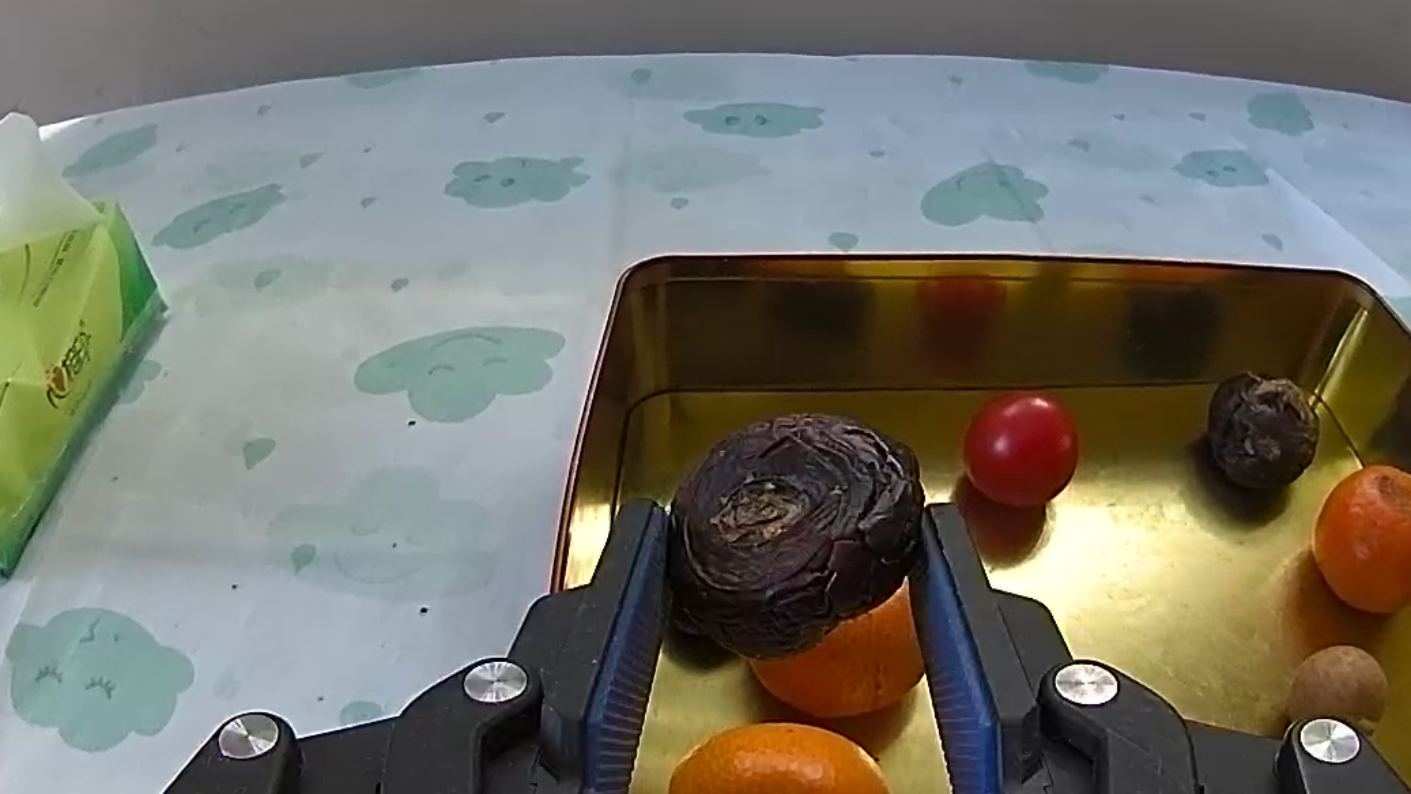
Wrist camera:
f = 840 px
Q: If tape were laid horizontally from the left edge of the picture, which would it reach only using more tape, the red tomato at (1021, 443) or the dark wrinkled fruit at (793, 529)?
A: the red tomato
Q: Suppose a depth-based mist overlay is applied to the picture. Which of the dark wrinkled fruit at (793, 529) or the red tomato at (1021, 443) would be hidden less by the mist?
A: the dark wrinkled fruit
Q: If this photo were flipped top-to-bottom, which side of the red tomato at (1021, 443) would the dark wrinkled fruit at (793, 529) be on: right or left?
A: left
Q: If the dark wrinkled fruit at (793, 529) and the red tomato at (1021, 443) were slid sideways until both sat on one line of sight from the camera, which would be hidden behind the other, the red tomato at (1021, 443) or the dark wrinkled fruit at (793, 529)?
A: the red tomato
